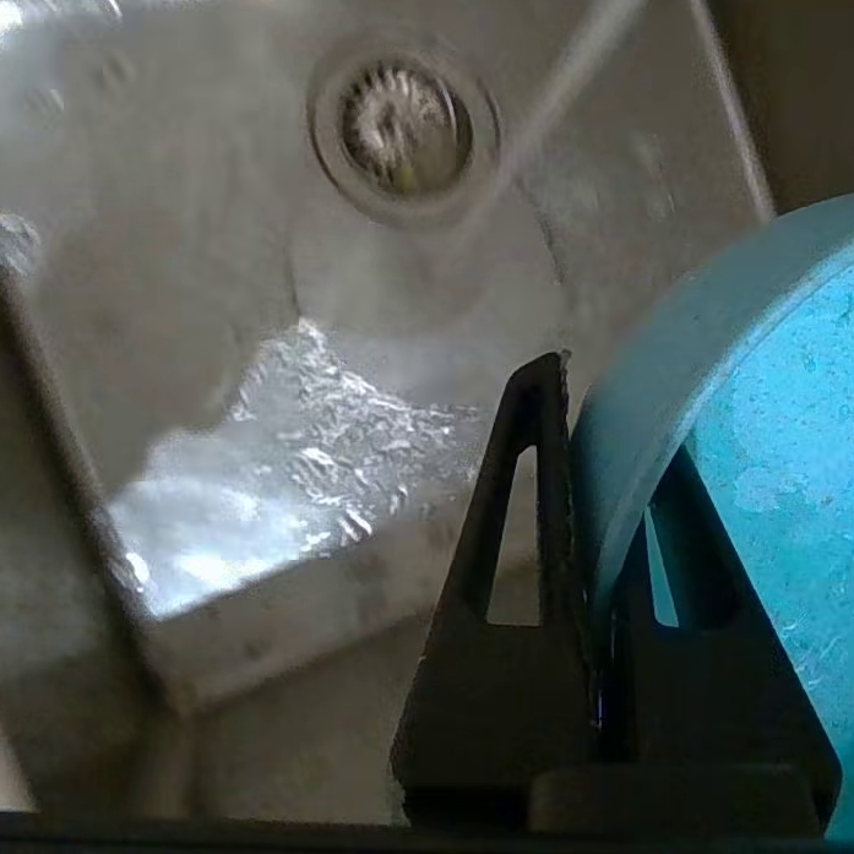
Prompt: What's the actual width across the drain strainer at (400,110) in millimeters? Tell me briefly.
Response: For the drain strainer at (400,110), the width is 111 mm.

